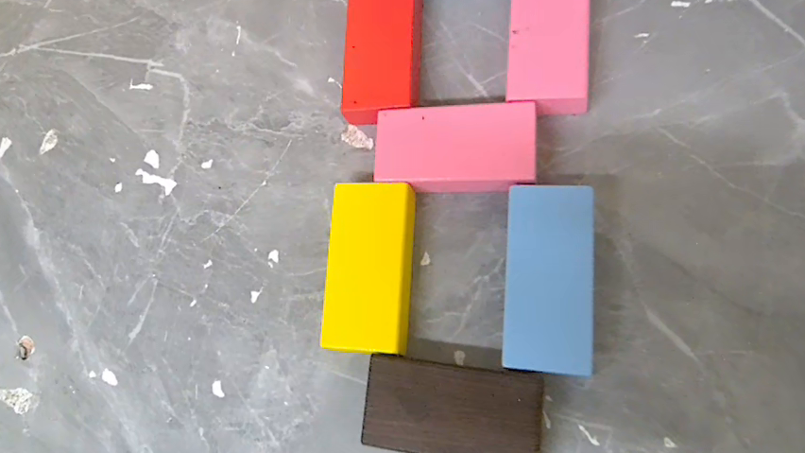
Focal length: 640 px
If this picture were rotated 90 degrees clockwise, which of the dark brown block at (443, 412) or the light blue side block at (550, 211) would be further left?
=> The dark brown block.
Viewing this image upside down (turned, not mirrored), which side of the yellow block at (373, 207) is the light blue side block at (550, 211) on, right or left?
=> Left.
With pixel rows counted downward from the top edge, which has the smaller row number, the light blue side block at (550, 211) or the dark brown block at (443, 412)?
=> The light blue side block.
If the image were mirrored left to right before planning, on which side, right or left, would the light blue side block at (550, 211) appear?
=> Left.
